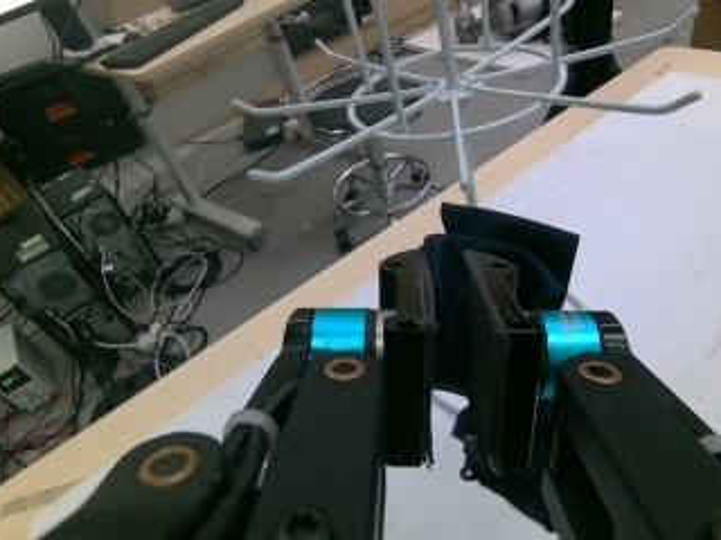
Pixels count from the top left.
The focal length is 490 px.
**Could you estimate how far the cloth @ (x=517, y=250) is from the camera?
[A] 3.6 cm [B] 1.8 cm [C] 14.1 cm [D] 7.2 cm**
[C]

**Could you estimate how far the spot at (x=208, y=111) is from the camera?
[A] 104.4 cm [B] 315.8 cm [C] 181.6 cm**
[C]

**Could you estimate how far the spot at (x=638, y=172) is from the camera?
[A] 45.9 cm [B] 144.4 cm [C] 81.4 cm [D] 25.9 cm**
[A]

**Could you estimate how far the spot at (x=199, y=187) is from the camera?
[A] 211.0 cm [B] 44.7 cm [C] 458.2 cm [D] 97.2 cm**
[A]

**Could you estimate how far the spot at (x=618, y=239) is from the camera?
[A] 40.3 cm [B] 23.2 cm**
[A]

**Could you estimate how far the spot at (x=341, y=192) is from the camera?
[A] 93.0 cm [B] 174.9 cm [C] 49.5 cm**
[B]

